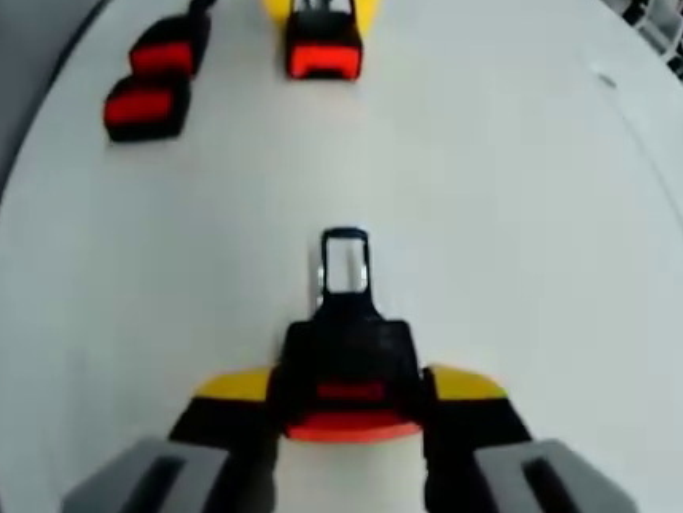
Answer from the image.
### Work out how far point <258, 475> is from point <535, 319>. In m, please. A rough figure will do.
About 0.16 m apart.

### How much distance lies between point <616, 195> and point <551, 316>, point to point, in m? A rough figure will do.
Approximately 0.15 m.

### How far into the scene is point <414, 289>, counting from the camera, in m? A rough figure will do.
0.16 m or so.

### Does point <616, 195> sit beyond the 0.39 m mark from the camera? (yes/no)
No

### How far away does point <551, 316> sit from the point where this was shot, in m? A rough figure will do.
That's 0.16 m.

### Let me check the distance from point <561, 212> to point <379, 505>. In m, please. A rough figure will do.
Estimated: 0.20 m.

